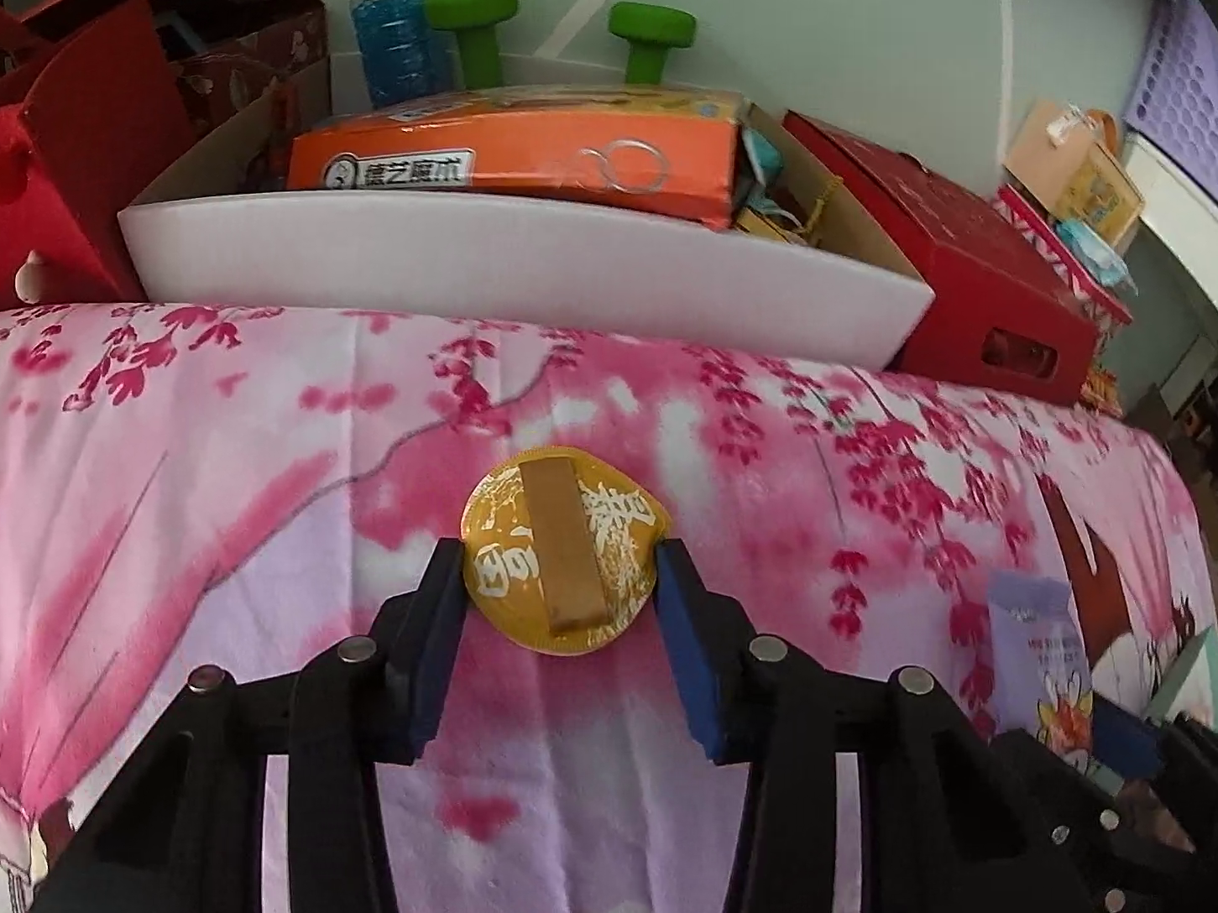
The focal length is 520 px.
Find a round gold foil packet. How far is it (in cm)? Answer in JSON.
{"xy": [625, 519], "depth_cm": 12.0}
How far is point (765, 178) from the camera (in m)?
0.359
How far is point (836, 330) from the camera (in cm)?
22.3
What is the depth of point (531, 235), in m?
0.190
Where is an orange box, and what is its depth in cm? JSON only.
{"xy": [644, 148], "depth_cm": 18.0}
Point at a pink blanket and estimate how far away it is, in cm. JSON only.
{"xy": [145, 493], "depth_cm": 12.4}
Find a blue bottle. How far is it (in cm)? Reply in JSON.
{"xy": [406, 65], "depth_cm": 33.4}
